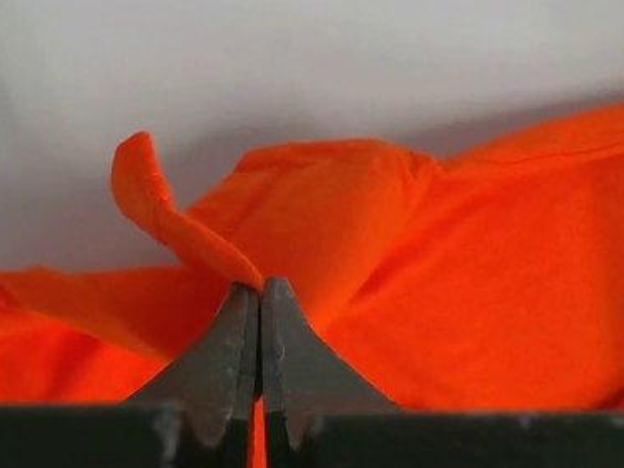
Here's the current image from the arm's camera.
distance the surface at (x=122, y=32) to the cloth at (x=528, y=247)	11.0 inches
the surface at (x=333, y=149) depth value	12.0 inches
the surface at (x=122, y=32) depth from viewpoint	10.1 inches
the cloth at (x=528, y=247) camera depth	16.4 inches
